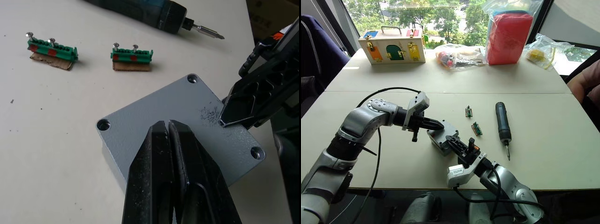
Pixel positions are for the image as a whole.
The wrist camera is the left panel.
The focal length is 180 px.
Operator: Depth of the lid at (170,104) from the viewer? Answer in a sentence.
Robot: In camera coordinates, the lid at (170,104) has a depth of 12.8 centimeters.
Operator: distance from the lid at (170,104) to the spot at (143,48)? Answer in a sentence.
Robot: The spot at (143,48) lies at a distance from the lid at (170,104) of about 14.1 centimeters.
Operator: The spot at (22,85) or the spot at (272,135): which one is nearer the camera? Answer in a sentence.
Robot: In this photo, of the spot at (22,85) and the spot at (272,135), the one closer to the camera is the spot at (22,85).
